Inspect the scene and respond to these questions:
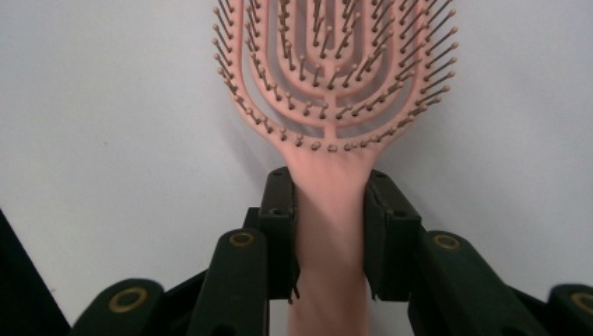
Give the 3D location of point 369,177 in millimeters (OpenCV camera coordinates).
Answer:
(21, 3, 87)

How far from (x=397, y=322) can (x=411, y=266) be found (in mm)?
43

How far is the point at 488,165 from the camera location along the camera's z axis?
122 mm

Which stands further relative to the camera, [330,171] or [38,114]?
[38,114]

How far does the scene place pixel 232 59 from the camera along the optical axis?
3.10 inches

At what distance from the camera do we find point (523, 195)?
120 millimetres

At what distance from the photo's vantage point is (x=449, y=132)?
124 millimetres

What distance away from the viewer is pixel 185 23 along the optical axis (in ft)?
0.443

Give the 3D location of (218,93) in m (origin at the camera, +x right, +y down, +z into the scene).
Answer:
(-0.033, -0.032, 0.131)

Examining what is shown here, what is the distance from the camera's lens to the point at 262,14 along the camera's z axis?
77mm

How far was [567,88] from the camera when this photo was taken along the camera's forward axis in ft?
0.405

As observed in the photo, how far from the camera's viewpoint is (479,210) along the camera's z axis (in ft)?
0.396

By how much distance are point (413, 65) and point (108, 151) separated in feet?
0.411

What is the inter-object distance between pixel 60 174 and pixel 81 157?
12 millimetres

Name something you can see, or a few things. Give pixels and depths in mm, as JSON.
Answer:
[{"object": "pink plastic oval hairbrush", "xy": [334, 84], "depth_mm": 75}]

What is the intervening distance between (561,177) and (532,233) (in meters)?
0.026

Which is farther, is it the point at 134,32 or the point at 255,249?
the point at 134,32

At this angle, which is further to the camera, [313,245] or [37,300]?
[37,300]
